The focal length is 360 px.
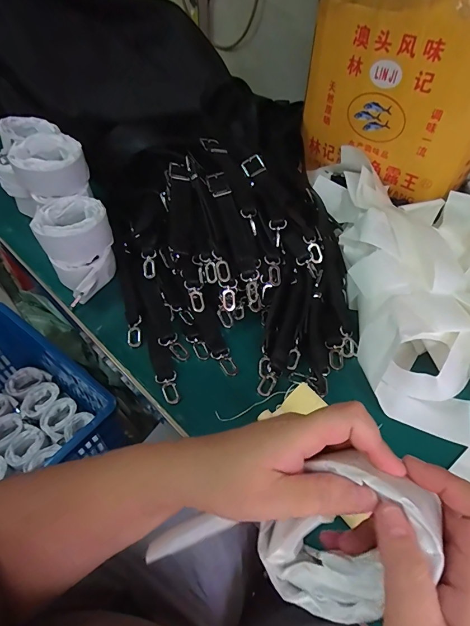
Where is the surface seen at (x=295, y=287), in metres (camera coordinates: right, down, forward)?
(0.085, -0.036, 0.502)

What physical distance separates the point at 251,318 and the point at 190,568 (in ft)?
1.019

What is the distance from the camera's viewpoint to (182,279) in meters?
0.502

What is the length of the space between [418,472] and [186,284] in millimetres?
350

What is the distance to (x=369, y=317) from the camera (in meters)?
0.459

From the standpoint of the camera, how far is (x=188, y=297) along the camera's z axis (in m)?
0.489

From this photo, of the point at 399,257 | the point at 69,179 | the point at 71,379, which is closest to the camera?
the point at 399,257

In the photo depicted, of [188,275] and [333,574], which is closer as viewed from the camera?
[333,574]

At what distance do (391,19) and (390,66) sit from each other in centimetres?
5.7

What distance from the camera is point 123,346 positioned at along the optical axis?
0.478m

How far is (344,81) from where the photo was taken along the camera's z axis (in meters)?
0.602

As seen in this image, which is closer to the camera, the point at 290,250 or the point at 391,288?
the point at 391,288

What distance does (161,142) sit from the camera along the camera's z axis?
62.4cm

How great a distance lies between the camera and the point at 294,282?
50.5 centimetres

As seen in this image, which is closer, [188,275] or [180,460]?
[180,460]

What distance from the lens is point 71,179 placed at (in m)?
0.540

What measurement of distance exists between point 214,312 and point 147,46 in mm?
556

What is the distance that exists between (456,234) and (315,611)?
56.9cm

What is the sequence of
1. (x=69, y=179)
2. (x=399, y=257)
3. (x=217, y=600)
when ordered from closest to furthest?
(x=217, y=600)
(x=399, y=257)
(x=69, y=179)

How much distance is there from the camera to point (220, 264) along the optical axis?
18.66 inches

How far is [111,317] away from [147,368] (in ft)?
0.361

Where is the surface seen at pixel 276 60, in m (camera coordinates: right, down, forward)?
(0.122, -0.743, 1.056)

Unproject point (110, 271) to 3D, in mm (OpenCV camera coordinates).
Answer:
(-188, -63, 545)
